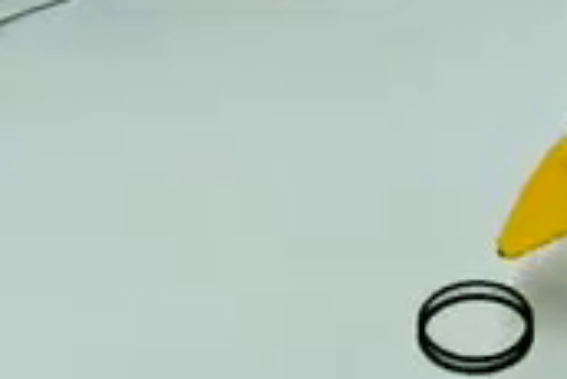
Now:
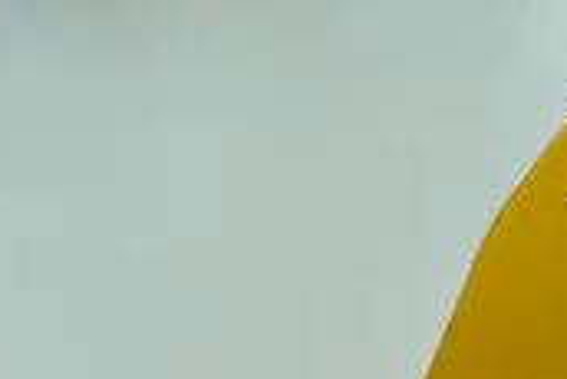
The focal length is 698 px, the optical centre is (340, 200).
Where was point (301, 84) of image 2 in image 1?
[294, 137]
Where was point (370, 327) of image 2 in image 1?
[297, 352]
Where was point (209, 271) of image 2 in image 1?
[186, 299]
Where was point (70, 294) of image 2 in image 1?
[79, 310]
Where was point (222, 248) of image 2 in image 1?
[200, 281]
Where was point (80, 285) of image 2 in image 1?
[87, 303]
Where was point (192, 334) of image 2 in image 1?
[164, 347]
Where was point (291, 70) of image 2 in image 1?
[289, 123]
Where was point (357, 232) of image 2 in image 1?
[306, 274]
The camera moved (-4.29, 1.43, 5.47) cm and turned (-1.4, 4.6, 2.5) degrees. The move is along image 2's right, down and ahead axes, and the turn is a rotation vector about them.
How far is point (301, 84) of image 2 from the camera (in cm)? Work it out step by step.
Match in image 1: (294, 137)
Lens distortion: small
With the camera's turn undone = (294, 137) rotated by (1.4, -4.6, -2.5) degrees = (234, 122)
Disparity in x = 234 − 301 = -67 px
Pixels from centre = 234 − 340 = -106 px
Depth = (focal length × move right − pixels from centre × move ahead) ÷ disparity = (698 × (-4.29) − (-106) × 5.47) ÷ (-67) = (-2994.42 − (-579.82)) ÷ (-67) = -2414.6 ÷ (-67) = 36.0 cm
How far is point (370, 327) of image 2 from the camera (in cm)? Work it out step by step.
Match in image 1: (297, 352)
Lens distortion: small
With the camera's turn undone = (297, 352) rotated by (1.4, -4.6, -2.5) degrees = (247, 338)
Disparity in x = 247 − 370 = -123 px
Pixels from centre = 247 − 340 = -93 px
Depth = (focal length × move right − pixels from centre × move ahead) ÷ disparity = (698 × (-4.29) − (-93) × 5.47) ÷ (-123) = (-2994.42 − (-508.71)) ÷ (-123) = -2485.71 ÷ (-123) = 20.2 cm
